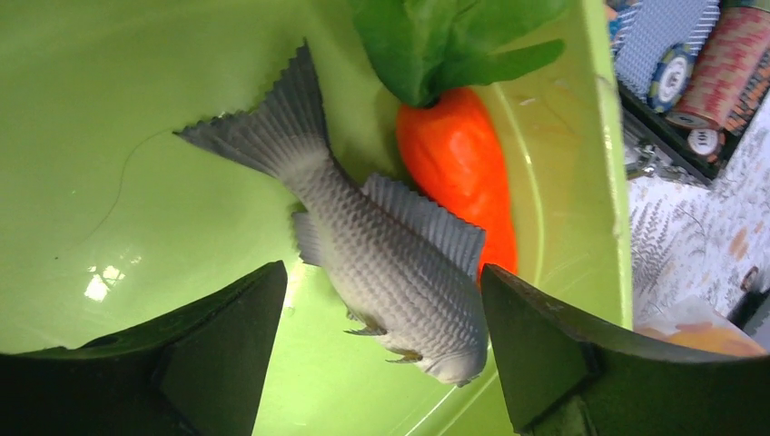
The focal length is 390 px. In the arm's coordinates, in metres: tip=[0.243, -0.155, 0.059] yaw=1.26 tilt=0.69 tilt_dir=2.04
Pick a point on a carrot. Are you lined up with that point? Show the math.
Carrot: pixel (450, 150)
Where the gripper would land if lowered straight down: (348, 241)
Offset right in the picture: about 0.037 m
Offset up in the picture: about 0.040 m
Picture right, in the arm's axes = (cos(yaw), sin(yaw)) = (cos(1.26), sin(1.26)) = (0.306, 0.952)
Picture up, in the arm's axes = (-sin(yaw), cos(yaw)) = (-0.952, 0.306)
Move = offset right * picture right + offset up * picture up = 0.037 * (0.306, 0.952) + 0.040 * (-0.952, 0.306) = (-0.027, 0.047) m
Target = tip + move = (0.243, -0.155) + (-0.027, 0.047) = (0.216, -0.108) m
Distance to move = sqrt((-0.027)^2 + 0.047^2) = 0.054 m
Lined up (within 0.02 m)? 0.054 >= 0.02, so no
